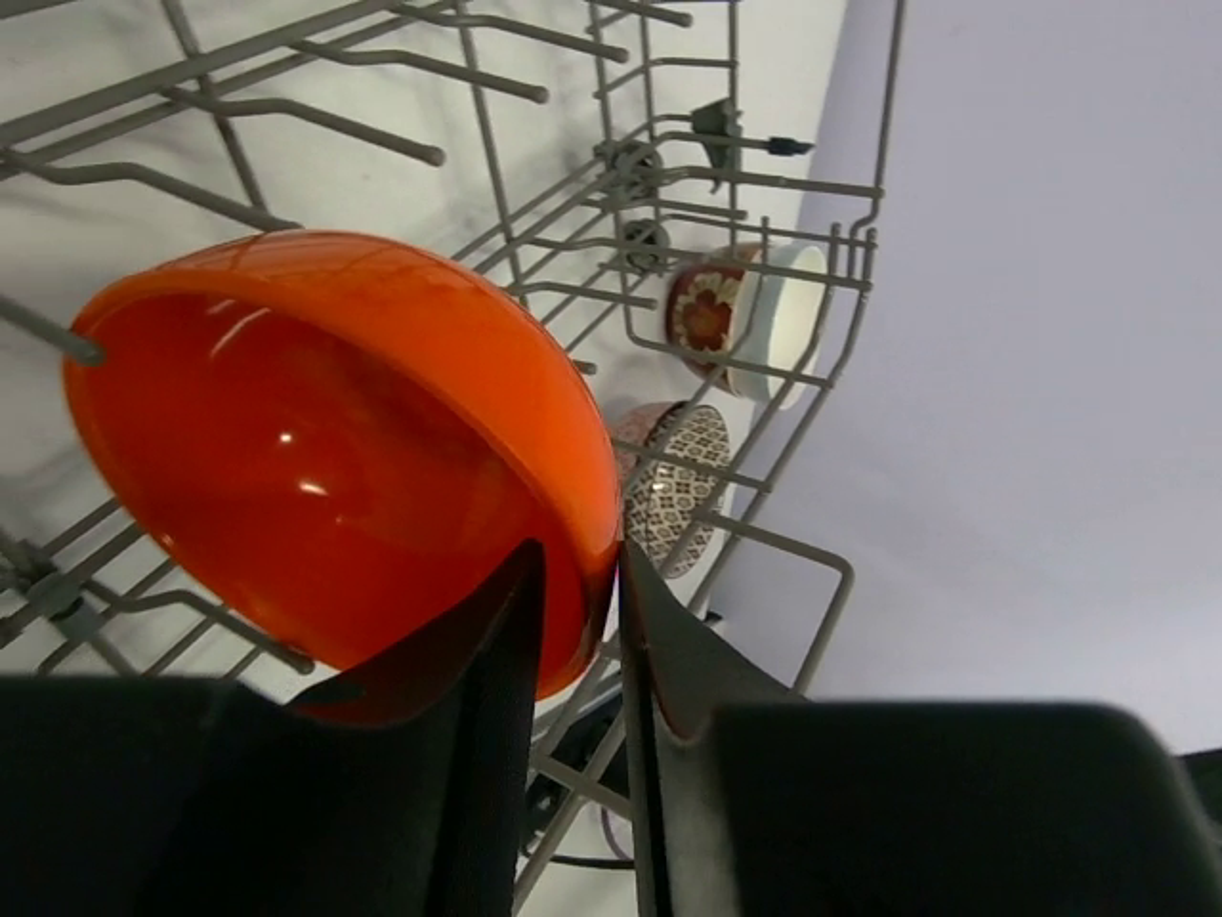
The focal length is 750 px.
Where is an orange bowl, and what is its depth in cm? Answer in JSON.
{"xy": [329, 415], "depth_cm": 18.2}
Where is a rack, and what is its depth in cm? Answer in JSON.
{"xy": [541, 199], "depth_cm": 37.6}
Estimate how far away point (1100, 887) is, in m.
0.03
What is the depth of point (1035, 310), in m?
0.70
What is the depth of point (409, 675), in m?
0.08
